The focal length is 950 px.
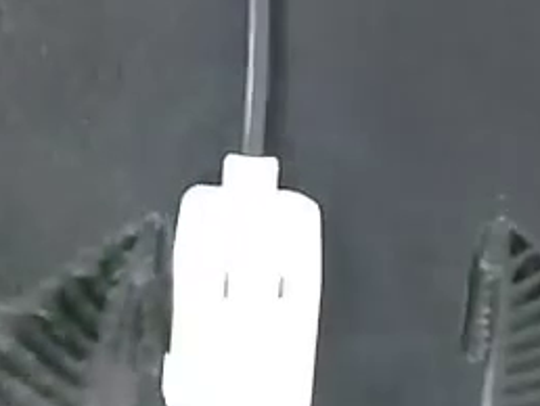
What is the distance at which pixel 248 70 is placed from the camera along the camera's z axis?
0.203 m

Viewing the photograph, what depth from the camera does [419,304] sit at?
0.716ft

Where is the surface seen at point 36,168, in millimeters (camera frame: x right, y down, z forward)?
(-49, -7, 198)

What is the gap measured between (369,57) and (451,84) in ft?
0.066

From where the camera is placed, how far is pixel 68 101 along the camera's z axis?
198 millimetres

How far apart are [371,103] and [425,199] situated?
0.083ft

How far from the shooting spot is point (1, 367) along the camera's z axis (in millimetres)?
99

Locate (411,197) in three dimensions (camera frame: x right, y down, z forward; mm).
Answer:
(32, -1, 215)

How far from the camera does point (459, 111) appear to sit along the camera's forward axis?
214mm

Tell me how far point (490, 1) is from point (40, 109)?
102 mm

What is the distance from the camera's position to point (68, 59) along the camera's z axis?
0.645ft

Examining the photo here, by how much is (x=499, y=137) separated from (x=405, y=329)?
0.049m

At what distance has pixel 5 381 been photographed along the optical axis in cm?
9.7

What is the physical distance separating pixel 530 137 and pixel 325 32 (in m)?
0.054

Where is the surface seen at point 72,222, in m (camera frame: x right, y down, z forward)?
(-0.042, 0.004, 0.201)

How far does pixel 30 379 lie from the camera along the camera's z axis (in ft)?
0.322

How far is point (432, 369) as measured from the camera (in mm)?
221
